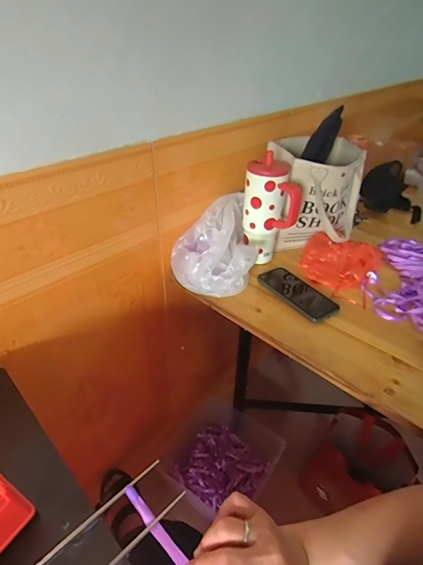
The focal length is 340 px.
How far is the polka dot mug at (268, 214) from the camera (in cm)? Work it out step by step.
Endpoints: (271, 151), (261, 264)
True size ≈ 23.9 cm
Size in pixels = √((271 − 261)² + (264 − 151)²) = 113 px
Depth = focal length × true size / size in pixels = 340 × 23.9 / 113 = 71.9 cm
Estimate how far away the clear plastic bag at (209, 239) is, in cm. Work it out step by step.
Endpoints: (225, 195), (225, 297)
True size ≈ 20.8 cm
Size in pixels = 297 − 195 = 102 px
Depth = focal length × true size / size in pixels = 340 × 20.8 / 102 = 69.3 cm
